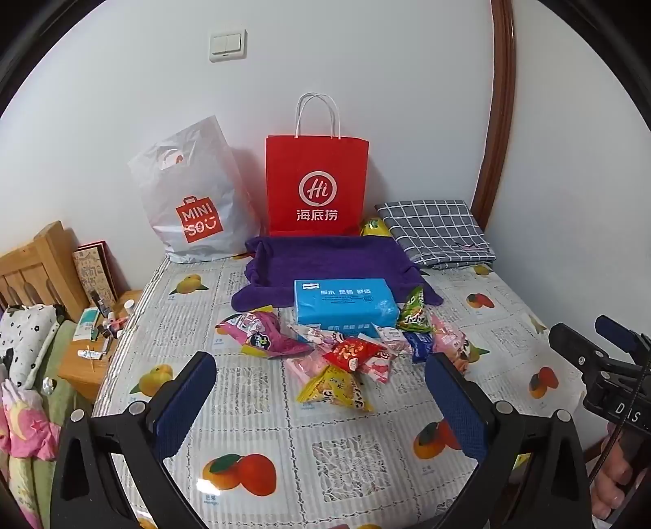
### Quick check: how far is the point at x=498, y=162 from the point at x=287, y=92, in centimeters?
67.0 cm

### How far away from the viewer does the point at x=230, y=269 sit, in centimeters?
52.5 cm

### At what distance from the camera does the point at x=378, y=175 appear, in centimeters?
63.9 cm

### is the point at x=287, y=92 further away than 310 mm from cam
Yes

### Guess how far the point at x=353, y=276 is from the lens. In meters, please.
0.522 m

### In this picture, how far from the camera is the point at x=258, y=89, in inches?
17.5 in

